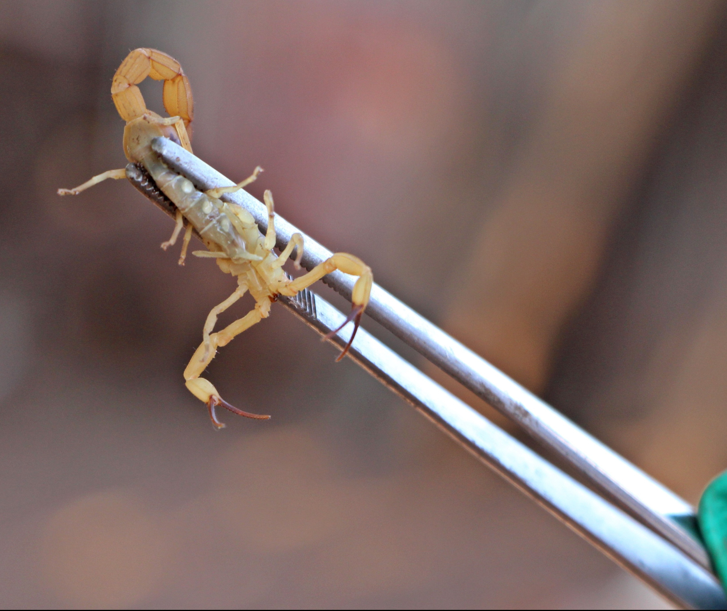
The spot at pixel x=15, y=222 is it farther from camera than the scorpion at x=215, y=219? yes
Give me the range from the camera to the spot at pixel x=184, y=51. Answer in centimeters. The spot at pixel x=184, y=51 sits about 10.6 cm away.
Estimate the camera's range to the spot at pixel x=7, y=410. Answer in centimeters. 10.8 cm, roughly.
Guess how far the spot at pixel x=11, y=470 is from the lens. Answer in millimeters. It's about 110 mm away.
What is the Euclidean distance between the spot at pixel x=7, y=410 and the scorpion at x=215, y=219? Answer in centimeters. ~6.7 cm
